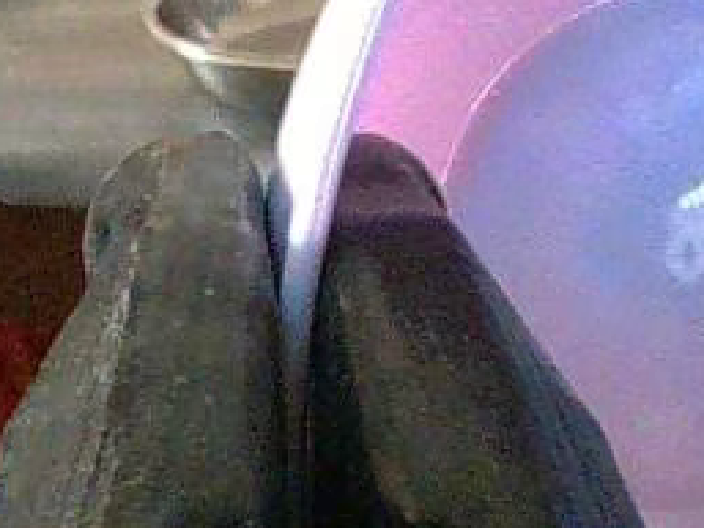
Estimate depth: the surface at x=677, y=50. 14.0 cm.
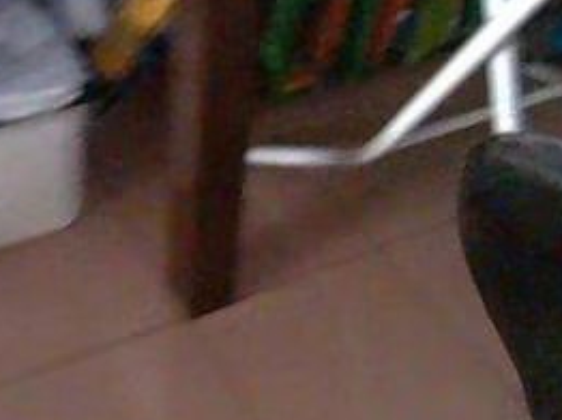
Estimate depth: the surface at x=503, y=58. 89.1 cm.
